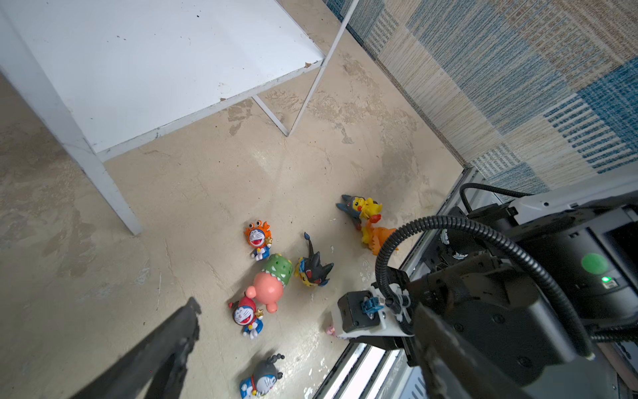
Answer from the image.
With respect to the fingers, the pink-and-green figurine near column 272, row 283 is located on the left.
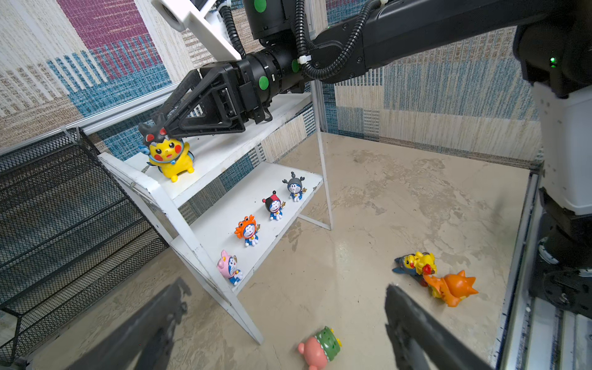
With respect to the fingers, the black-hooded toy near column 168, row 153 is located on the left.
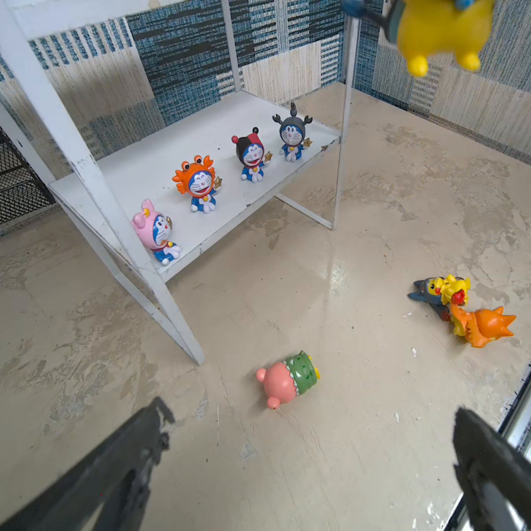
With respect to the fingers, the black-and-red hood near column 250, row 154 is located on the left.
